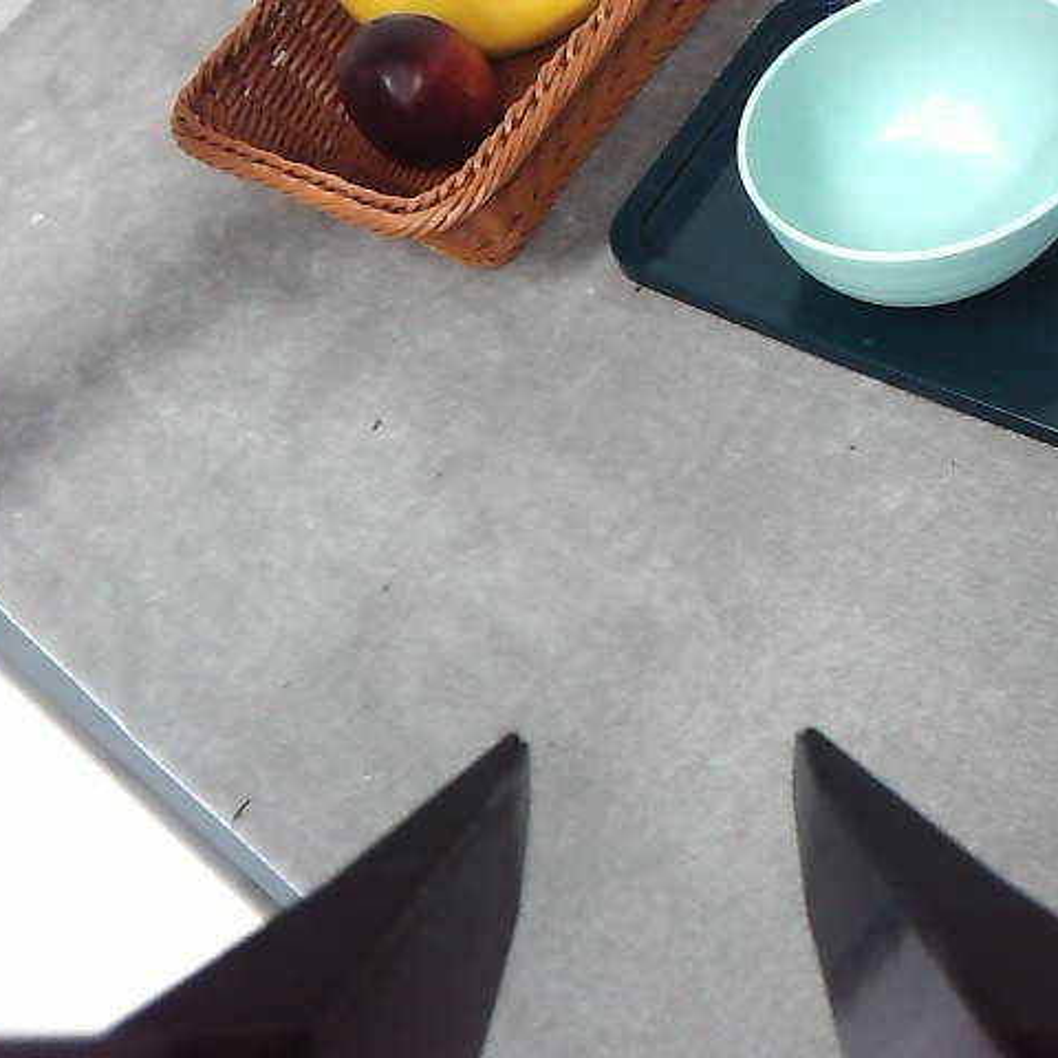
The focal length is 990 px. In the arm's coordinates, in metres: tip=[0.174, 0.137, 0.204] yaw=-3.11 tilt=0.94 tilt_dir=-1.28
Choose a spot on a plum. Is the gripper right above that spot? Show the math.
Plum: at (419, 84)
Where the gripper would land: (881, 956)
Error right in the image ≈ -0.142 m
Error up in the image ≈ 0.327 m
Image right, in the arm's axes = (cos(yaw), sin(yaw)) = (cos(-3.11), sin(-3.11)) = (-1.000, -0.032)
Image up, in the arm's axes = (-sin(yaw), cos(yaw)) = (0.032, -1.000)
Move = error right * image right + error up * image up = -0.142 * (-1.000, -0.032) + 0.327 * (0.032, -1.000) = (0.152, -0.322) m
New position = tip + move = (0.174, 0.137) + (0.152, -0.322) = (0.326, -0.185) m
Distance to move = sqrt(0.152^2 + (-0.322)^2) = 0.356 m
Lined up (within 0.02 m)? 0.356 >= 0.02, so no
